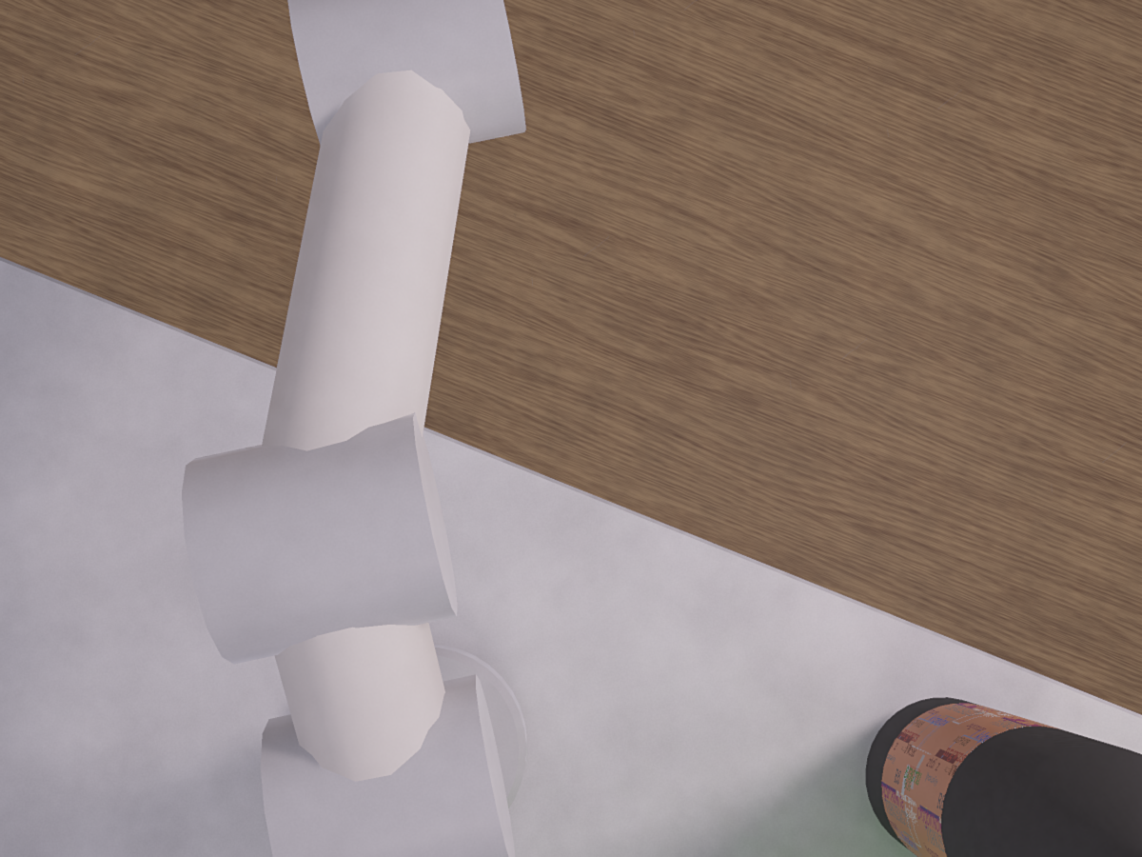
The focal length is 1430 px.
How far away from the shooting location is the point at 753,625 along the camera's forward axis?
0.802 metres

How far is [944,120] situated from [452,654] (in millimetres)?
1243

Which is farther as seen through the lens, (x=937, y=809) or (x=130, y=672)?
(x=130, y=672)

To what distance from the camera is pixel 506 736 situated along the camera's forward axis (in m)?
0.759

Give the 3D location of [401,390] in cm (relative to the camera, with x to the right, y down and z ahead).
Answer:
(-6.8, -1.5, 57.3)

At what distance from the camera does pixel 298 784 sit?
1.878 ft

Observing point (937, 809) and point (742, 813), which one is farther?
point (742, 813)

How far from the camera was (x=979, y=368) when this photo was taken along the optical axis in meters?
1.740

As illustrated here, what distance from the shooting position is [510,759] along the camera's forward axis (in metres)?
0.758

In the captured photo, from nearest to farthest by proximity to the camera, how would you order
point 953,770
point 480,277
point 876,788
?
point 953,770 → point 876,788 → point 480,277

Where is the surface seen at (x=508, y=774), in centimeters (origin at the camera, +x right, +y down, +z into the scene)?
(-3.3, 18.4, 75.7)

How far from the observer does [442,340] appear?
1734mm

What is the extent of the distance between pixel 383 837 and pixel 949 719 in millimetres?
304

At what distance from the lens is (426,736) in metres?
0.579

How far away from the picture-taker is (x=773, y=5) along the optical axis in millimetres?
1784

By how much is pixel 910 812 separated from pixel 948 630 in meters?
1.053

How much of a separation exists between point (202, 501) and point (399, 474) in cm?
7.5

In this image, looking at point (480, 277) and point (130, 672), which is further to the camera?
point (480, 277)

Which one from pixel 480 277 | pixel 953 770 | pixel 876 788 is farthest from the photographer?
pixel 480 277

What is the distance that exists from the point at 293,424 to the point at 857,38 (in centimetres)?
139.4

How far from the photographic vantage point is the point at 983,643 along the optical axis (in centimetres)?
170.6

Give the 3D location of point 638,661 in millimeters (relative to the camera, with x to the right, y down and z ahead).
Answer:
(38, 130, 799)

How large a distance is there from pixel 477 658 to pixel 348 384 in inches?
10.57
